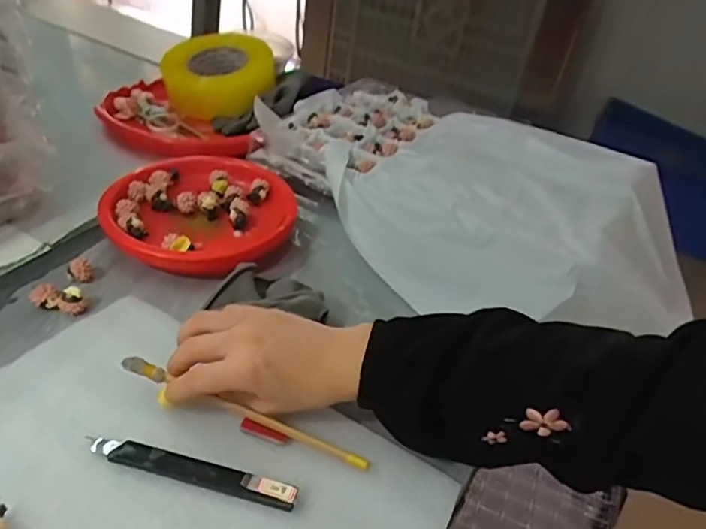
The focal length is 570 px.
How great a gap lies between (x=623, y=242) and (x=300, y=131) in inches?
14.78

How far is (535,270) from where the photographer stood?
0.495m

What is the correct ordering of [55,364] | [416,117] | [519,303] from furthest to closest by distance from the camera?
[416,117] → [519,303] → [55,364]

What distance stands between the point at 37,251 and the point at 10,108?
133 millimetres

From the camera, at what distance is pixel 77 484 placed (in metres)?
0.348

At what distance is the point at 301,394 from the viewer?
367 mm

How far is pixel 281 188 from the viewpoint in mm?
608

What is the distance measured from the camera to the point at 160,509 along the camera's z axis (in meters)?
0.342

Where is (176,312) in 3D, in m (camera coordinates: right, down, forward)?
(-0.153, 0.041, 0.492)

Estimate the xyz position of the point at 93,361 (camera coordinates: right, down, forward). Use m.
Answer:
(-0.193, 0.072, 0.421)

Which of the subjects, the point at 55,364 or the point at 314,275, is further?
the point at 314,275

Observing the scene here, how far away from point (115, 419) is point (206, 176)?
0.310m

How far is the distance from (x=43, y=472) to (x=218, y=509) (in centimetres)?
11.2

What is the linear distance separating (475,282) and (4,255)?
0.430 meters

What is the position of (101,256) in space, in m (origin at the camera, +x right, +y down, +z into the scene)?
(-0.236, -0.007, 0.532)

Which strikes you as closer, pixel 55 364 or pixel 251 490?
pixel 251 490

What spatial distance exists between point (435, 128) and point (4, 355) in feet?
1.669

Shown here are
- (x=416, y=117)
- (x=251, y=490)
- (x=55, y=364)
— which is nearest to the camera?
(x=251, y=490)

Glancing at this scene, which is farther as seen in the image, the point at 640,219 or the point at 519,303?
the point at 640,219

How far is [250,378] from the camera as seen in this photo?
357mm

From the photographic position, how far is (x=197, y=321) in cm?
39.1

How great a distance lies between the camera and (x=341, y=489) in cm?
36.4

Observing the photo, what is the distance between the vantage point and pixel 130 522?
0.334 meters
